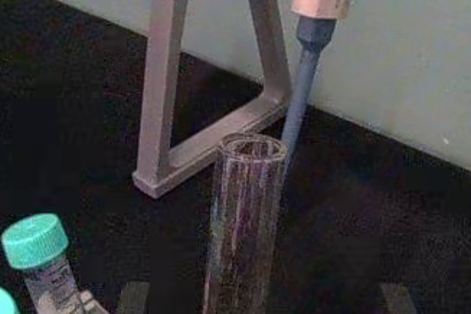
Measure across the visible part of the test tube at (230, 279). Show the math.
True span ≈ 1.7 cm
Edges: (207, 276), (267, 284)
Apparent span = √((267 − 207)² + (284 − 276)²) = 61 px
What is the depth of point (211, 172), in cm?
43.5
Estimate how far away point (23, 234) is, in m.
0.20
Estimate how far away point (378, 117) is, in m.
0.47
